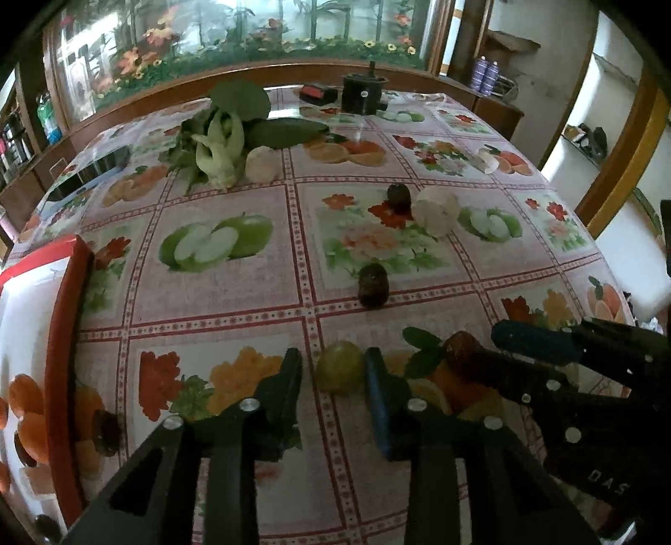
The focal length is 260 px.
[request] How far is pixel (x=333, y=112) from me, looking through this camera (centimeters)? Roughly is fine. Leave out the unit.
[reply] 31
[request] Is the green grape further away from the camera than pixel (x=252, y=324)? Yes or no?
[reply] No.
